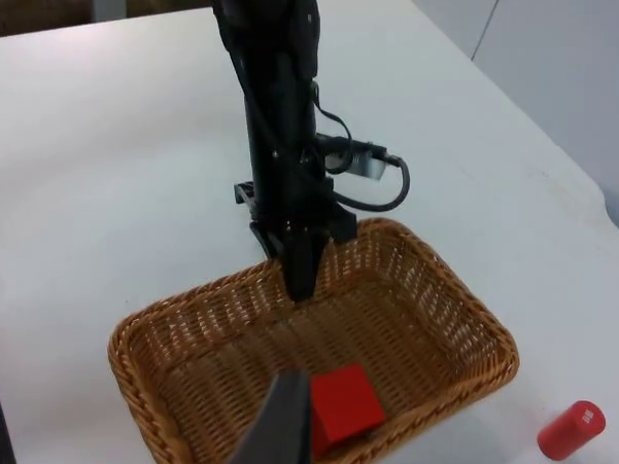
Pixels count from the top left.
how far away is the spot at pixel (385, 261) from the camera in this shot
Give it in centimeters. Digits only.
61.2

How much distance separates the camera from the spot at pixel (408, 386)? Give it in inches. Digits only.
21.6

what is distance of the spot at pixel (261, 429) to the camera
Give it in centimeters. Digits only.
9.1

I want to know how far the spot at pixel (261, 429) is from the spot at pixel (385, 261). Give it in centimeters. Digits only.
52.7

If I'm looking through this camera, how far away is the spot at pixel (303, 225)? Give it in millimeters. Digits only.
498

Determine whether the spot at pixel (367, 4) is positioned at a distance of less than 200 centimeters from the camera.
Yes.

